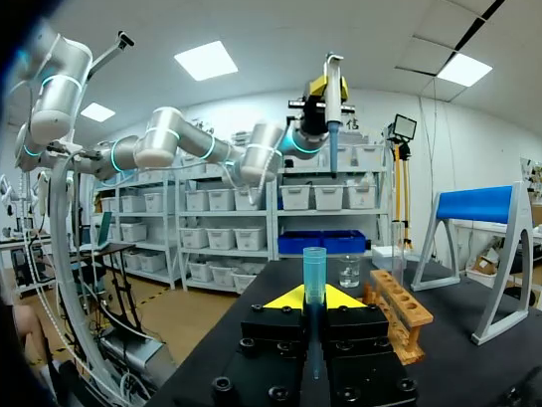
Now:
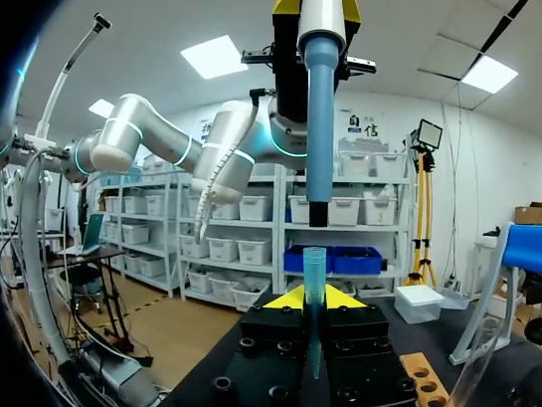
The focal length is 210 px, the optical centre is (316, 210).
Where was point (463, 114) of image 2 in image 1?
[440, 106]
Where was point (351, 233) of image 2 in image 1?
[337, 217]
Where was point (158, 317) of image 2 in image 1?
[164, 307]
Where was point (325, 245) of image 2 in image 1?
[315, 230]
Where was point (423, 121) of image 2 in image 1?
[398, 116]
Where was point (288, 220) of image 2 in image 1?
[281, 208]
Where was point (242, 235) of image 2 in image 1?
[238, 224]
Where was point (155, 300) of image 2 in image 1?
[158, 292]
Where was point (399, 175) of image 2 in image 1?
[378, 164]
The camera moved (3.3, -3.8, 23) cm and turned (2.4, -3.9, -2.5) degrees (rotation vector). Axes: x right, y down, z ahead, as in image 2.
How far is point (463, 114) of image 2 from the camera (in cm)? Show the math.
Same point in image 1: (440, 106)
Lens distortion: too large to triangulate
Depth by eye ≈ 224.4 cm
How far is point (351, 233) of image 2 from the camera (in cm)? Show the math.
Same point in image 1: (337, 217)
Lens distortion: small
Corrected for the turn = (337, 217) rotated by (-2.4, 3.9, 2.5) degrees = (351, 227)
Disparity in y = 227 − 233 = -6 px, too small to triangulate
Depth by eye ≈ 231.5 cm
